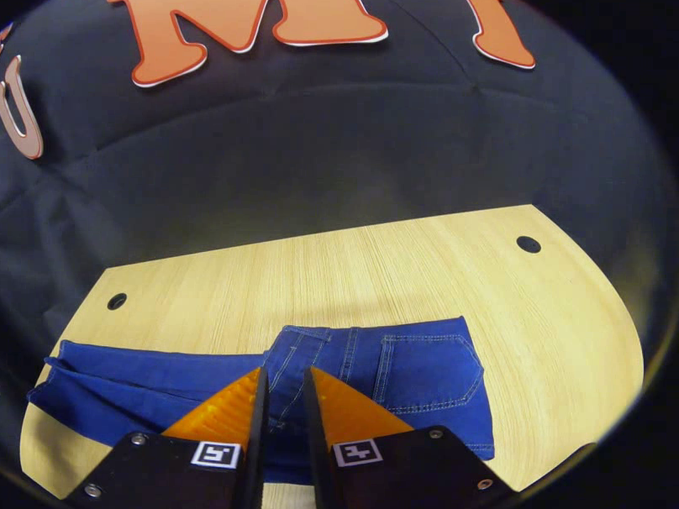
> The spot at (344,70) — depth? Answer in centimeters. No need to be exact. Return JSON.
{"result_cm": 30}
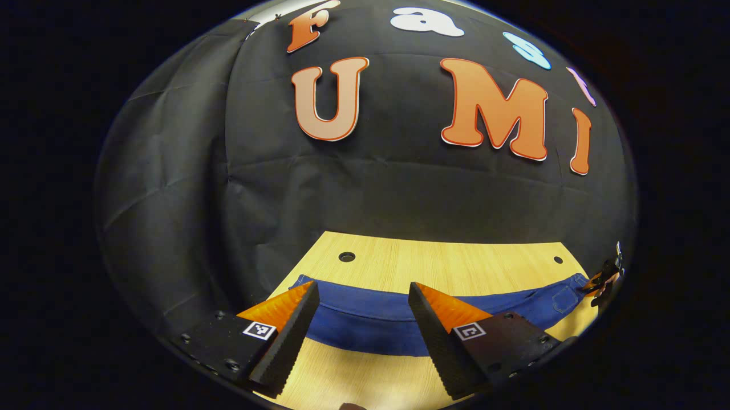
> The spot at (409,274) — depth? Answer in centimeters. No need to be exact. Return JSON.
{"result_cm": 49}
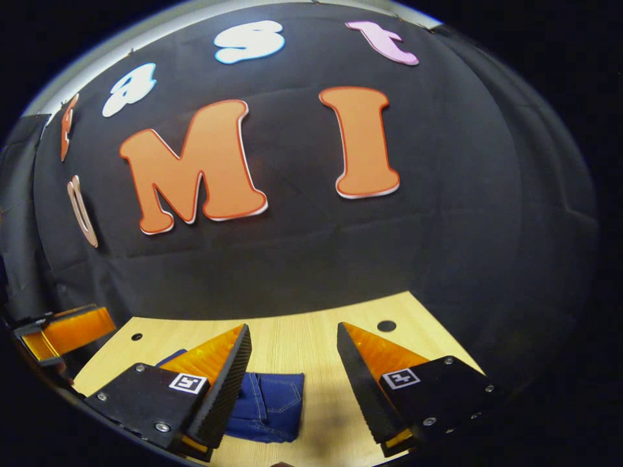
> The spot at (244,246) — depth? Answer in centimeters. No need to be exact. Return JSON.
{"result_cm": 50}
